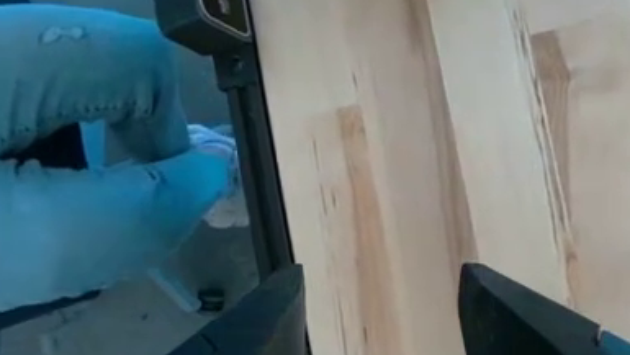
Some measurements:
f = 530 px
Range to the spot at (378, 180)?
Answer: 275 mm.
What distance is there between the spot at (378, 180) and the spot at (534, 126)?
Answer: 80 mm.
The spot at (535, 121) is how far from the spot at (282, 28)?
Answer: 142 mm.
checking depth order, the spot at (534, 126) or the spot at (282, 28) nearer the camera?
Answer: The spot at (534, 126).
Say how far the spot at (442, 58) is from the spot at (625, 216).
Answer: 115 mm.
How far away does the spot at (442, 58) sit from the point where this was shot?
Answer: 267 mm.
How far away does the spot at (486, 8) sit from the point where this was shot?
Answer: 260 mm.
